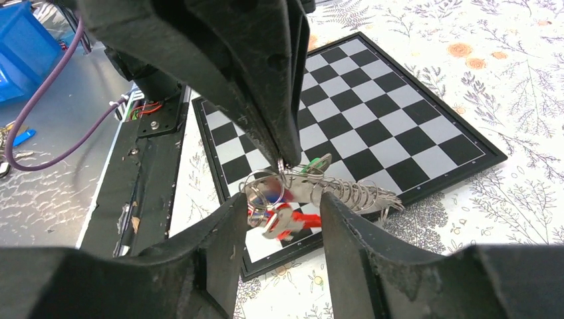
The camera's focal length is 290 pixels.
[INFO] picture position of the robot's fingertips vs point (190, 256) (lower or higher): higher
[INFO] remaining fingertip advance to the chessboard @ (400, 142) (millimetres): 163
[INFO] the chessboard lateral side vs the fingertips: right
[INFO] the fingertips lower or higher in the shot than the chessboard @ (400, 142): lower
